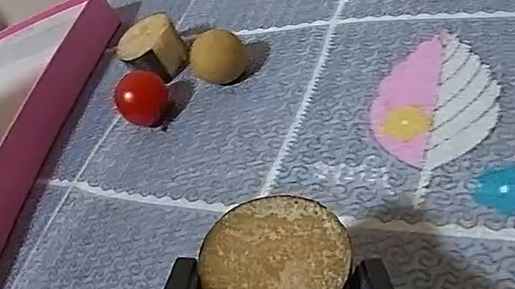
Prompt: Hey, how wide's the small tan fruit located at [216, 52]? (Unit: centimeters) Return JSON.
Response: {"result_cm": 2.7}

Prompt: Out of the red cherry tomato located at [137, 97] and the cut stub located at [277, 261], which is closer in? Return JSON.
Response: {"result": "cut stub"}

Prompt: what is distance of the small tan fruit located at [216, 52] to the camera
(Unit: centimeters) Return JSON.
Response: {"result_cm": 22.6}

